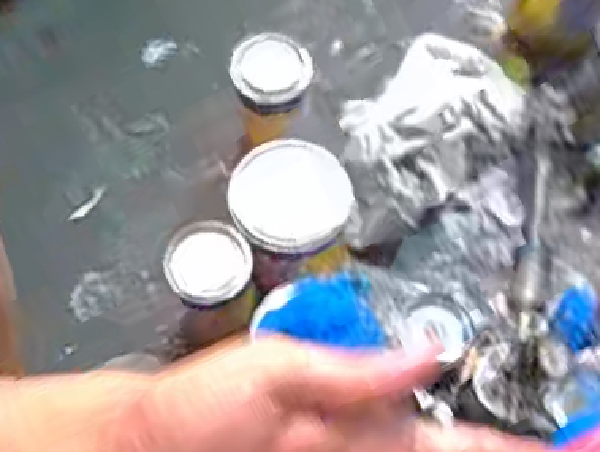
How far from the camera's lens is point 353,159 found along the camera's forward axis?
871mm

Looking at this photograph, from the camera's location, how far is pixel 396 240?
89.3 centimetres

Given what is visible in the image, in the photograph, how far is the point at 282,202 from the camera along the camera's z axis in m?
0.791

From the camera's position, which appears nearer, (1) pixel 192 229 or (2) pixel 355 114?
(1) pixel 192 229

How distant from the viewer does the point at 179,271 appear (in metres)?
0.768

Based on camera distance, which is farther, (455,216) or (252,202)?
(455,216)

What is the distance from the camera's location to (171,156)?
963 millimetres

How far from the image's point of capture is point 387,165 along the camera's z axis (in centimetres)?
88.0

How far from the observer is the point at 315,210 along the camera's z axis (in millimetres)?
792

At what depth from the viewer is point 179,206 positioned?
941 mm

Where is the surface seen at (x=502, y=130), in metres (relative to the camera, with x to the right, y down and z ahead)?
(0.201, -0.093, 0.909)

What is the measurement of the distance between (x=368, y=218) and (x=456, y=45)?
0.769 feet

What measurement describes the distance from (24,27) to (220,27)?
0.213m

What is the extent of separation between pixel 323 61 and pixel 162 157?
0.206 m

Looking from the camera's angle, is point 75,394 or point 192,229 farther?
point 192,229

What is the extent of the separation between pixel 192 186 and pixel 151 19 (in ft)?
0.685

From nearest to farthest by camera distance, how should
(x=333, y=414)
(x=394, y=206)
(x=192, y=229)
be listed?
(x=333, y=414) < (x=192, y=229) < (x=394, y=206)

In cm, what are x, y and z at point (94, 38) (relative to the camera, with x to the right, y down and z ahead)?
(-22.5, -20.2, 102.1)

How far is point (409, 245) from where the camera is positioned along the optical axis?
908mm

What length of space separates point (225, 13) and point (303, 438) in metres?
0.782

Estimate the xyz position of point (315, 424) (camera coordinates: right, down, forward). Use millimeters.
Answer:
(6, 74, 334)

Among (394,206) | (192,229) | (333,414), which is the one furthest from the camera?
(394,206)

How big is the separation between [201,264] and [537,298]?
297 mm
